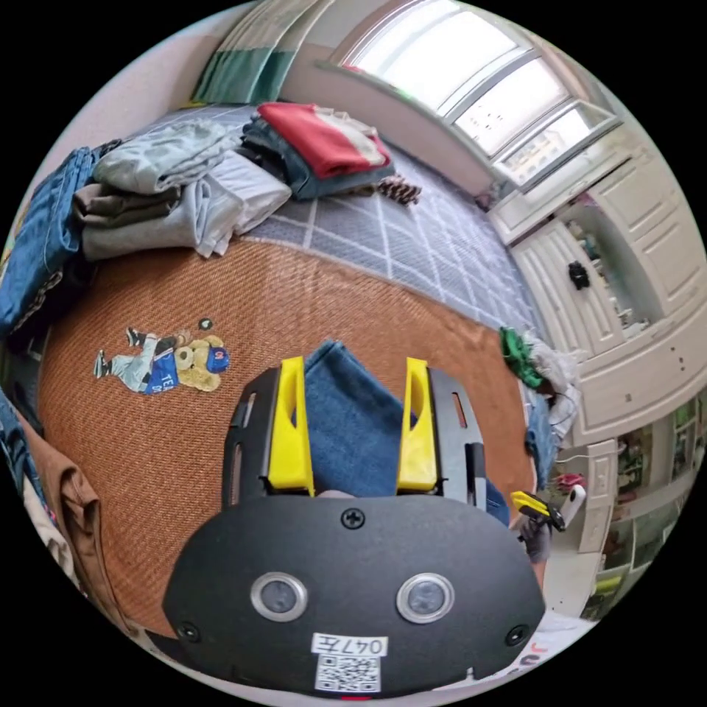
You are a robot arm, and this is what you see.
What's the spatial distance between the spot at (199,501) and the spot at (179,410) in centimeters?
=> 11.8
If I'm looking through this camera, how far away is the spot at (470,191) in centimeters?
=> 157.6
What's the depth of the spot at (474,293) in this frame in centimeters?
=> 77.7
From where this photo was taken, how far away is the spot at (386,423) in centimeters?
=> 32.8
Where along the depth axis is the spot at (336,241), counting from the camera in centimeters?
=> 43.5
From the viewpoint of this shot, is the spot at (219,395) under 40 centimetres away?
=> Yes
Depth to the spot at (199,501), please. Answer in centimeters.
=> 17.4
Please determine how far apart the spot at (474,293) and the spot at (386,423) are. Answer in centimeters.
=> 74.9
